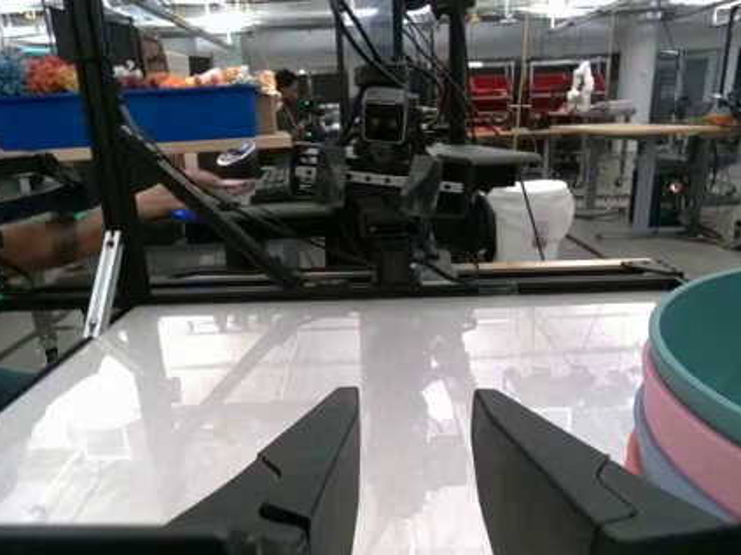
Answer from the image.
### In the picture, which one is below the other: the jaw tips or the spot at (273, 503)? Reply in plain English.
The spot at (273, 503) appears below the jaw tips in the picture.

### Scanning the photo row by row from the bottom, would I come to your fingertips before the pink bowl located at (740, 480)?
No.

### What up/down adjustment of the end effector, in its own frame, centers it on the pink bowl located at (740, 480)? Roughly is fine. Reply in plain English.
In the gripper's own frame, the vertical correction needed to align with the pink bowl located at (740, 480) is 41 millimetres down.

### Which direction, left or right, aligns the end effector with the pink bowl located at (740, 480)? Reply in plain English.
The pink bowl located at (740, 480) is positioned to the gripper's right.

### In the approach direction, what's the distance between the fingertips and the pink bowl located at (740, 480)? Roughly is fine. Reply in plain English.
The forward distance from the fingertips along the gripper's pointing direction to the pink bowl located at (740, 480) is 34 millimetres.

